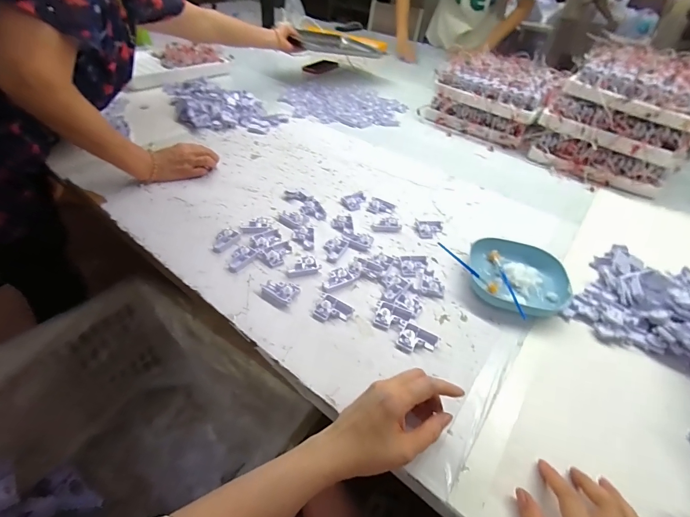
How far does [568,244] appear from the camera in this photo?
0.624 m

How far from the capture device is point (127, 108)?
2.990ft

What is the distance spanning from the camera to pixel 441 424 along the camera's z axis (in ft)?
1.108

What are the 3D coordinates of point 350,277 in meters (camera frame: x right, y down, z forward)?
(0.008, 0.029, 0.521)

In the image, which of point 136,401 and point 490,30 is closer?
point 136,401

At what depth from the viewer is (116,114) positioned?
87.3 cm

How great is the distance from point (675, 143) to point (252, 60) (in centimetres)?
128.4

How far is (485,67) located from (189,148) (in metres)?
0.770

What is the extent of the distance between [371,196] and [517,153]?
0.461 metres

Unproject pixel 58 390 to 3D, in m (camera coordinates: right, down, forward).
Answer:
(-0.695, 0.320, 0.823)

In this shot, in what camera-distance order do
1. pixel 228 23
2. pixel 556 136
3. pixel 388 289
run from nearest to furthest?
pixel 388 289 → pixel 556 136 → pixel 228 23

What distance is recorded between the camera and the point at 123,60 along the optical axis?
0.674 meters

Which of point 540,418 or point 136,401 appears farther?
point 136,401

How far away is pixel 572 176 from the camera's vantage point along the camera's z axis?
0.820 metres

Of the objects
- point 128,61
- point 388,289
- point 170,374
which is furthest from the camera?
point 170,374

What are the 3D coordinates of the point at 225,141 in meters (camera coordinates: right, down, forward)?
(-0.290, -0.283, 0.830)

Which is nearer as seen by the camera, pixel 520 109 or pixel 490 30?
pixel 520 109

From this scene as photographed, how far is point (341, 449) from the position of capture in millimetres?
319

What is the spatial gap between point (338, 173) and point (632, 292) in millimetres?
546

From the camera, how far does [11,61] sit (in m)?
0.455

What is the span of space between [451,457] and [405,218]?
0.412 metres

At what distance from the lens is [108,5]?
57.9 centimetres

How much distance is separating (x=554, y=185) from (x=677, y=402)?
0.494 m
